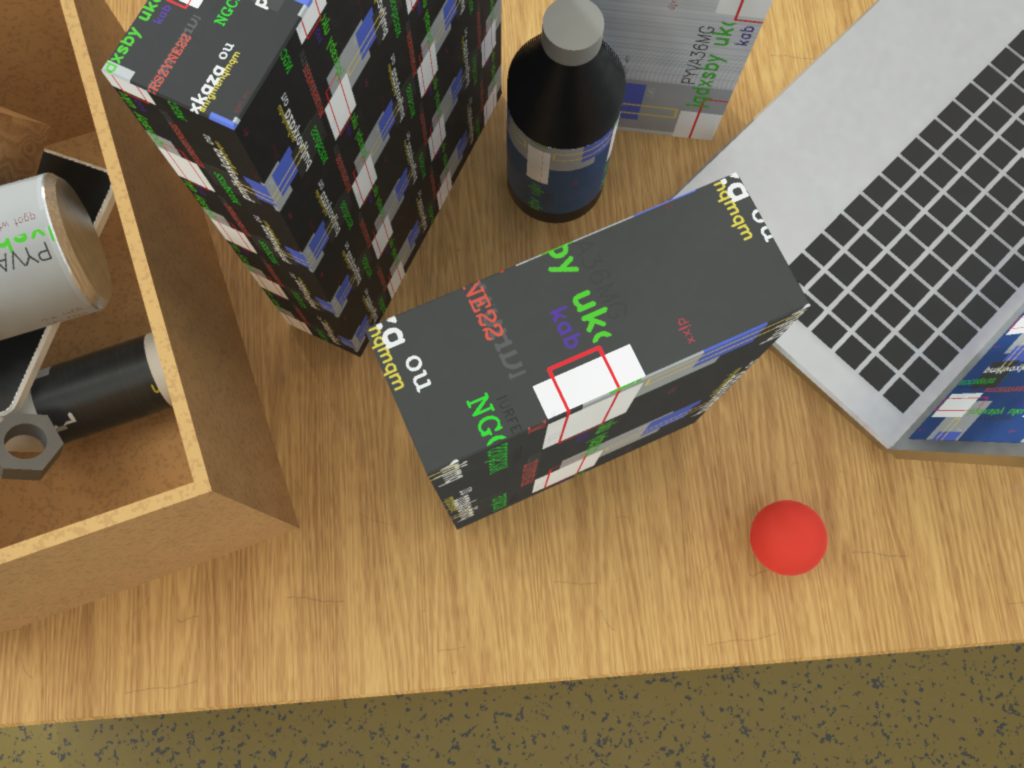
> What depth would a depth sensor at the camera report for the spot at pixel (473, 9)?
48.5 centimetres
> Distance from camera: which is greater, the box @ (587, 348) or the nut @ (33, 429)?
the nut
> Between the spot at pixel (710, 219) and the ball @ (788, 537), what's closest to the camera?
the spot at pixel (710, 219)
> how far away is the bottle @ (562, 114) from the camera in this shot
48.0 centimetres
> I want to know how far the nut @ (33, 429) is from the ball @ (788, 537).
41.9 centimetres
> camera-to-spot at pixel (833, 234) minus camera-to-spot at pixel (509, 288)?
23.2 centimetres
> Report the depth value at the spot at pixel (572, 31).
44.6 centimetres
